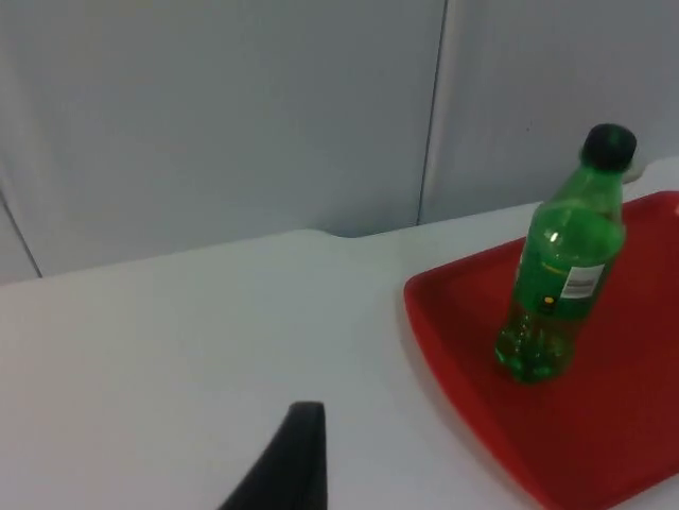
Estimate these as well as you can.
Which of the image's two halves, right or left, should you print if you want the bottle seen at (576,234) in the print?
right
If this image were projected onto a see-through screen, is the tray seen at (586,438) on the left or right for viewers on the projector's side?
right
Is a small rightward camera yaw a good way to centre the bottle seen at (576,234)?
yes
